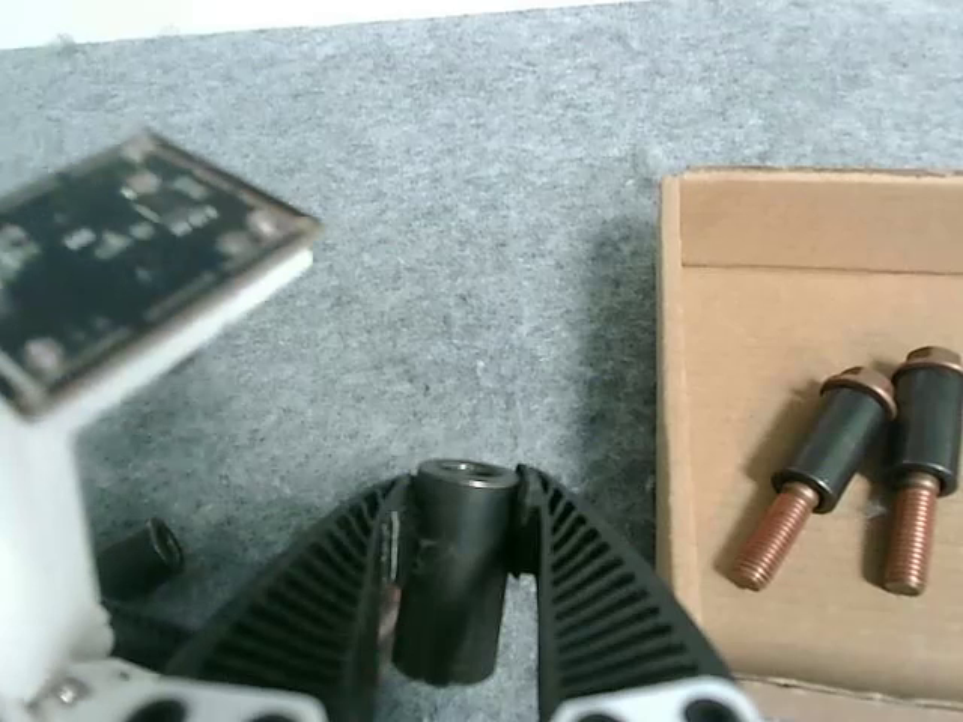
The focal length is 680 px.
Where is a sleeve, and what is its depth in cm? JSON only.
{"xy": [453, 588], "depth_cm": 11.8}
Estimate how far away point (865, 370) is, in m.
0.197
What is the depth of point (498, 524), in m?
0.120
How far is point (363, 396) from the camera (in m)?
0.223
